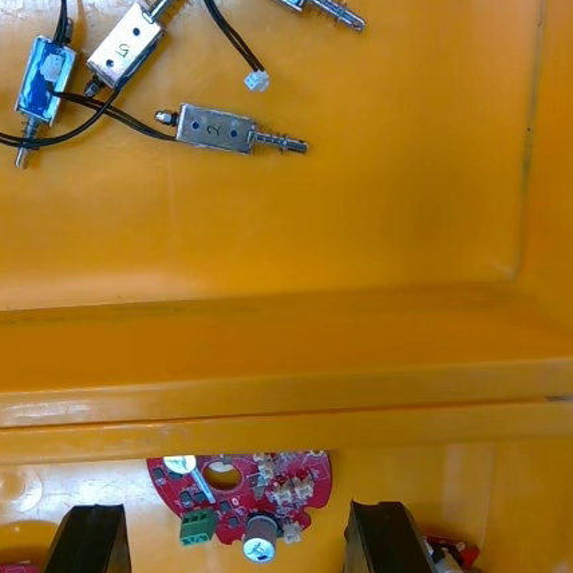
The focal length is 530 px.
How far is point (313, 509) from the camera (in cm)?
27.4
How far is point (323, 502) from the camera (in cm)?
25.7
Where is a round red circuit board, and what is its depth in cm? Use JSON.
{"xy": [284, 486], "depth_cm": 25.3}
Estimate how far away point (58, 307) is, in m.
0.241
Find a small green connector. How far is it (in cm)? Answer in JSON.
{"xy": [193, 528], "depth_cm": 26.2}
